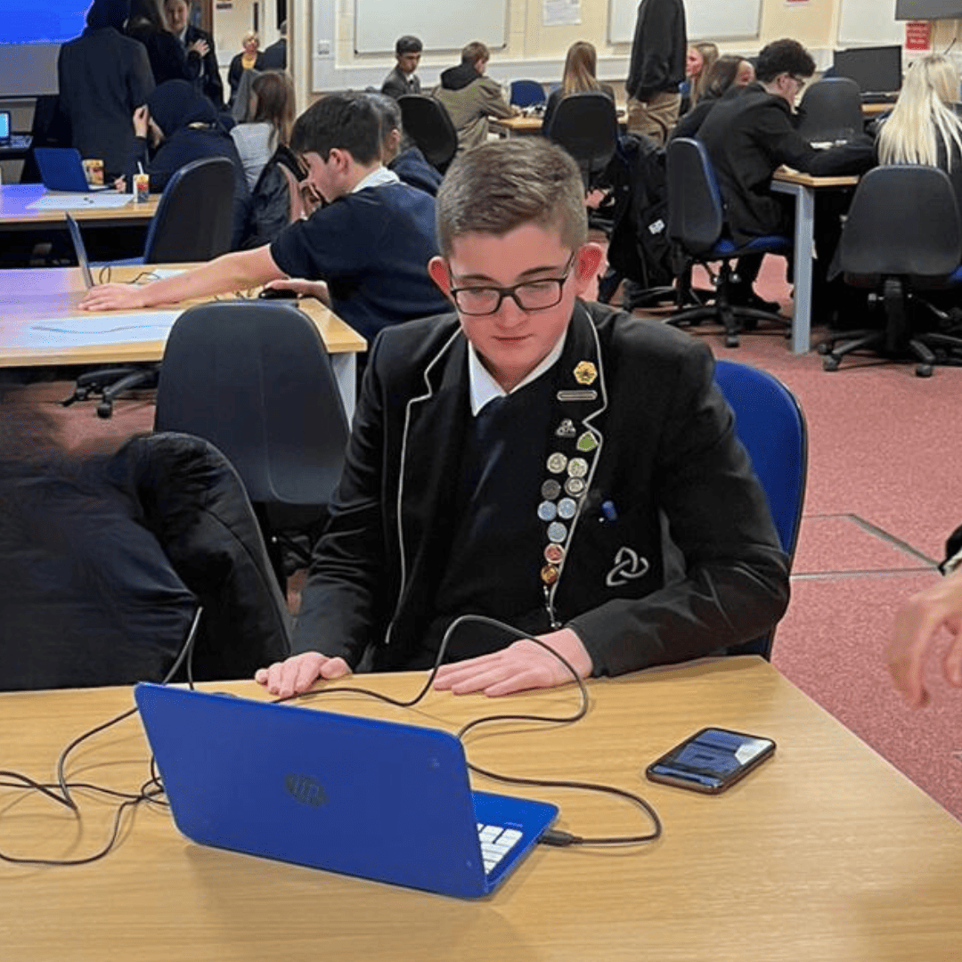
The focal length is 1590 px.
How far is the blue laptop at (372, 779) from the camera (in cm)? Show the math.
Edge pixels: (146, 739), (554, 822)
Real size across the view: about 33.8 cm
Size in the image = sqrt((554 - 146)^2 + (822 - 739)^2) = 416 px
Distance from the camera = focal length * real size / size in the image = 1590 * 33.8 / 416 = 129.2 cm
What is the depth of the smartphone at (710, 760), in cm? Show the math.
Edge pixels: (645, 774), (775, 744)
Real size across the view: about 12.7 cm
Size in the image = sqrt((775 - 645)^2 + (774 - 744)^2) = 133 px
Distance from the camera = focal length * real size / size in the image = 1590 * 12.7 / 133 = 151.8 cm
